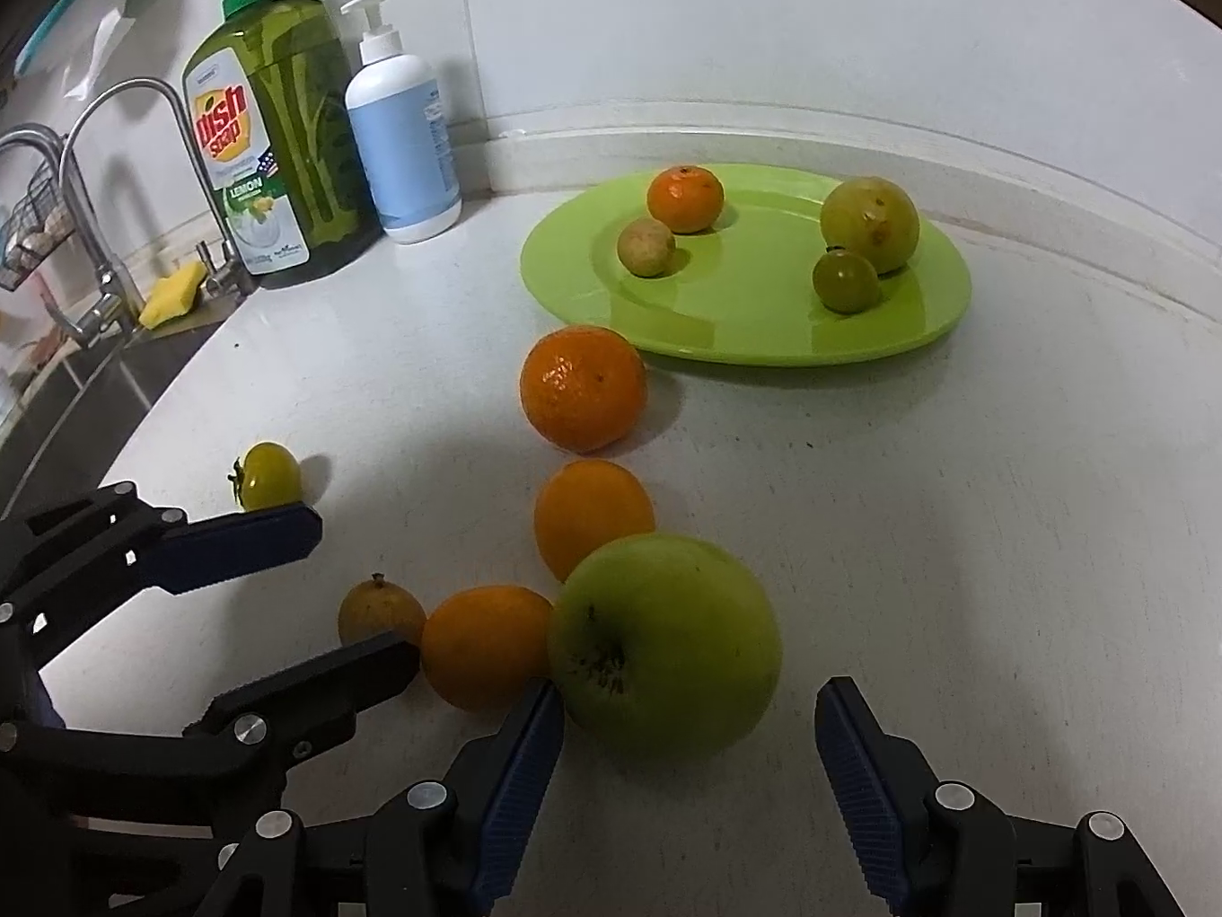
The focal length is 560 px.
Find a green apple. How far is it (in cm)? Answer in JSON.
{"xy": [667, 639], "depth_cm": 9.9}
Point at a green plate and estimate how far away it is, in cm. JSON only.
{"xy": [734, 325], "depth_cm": 21.1}
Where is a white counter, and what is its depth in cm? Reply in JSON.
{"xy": [996, 551], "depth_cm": 16.0}
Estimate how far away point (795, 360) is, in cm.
18.2
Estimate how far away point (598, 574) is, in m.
0.107
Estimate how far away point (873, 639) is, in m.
0.146
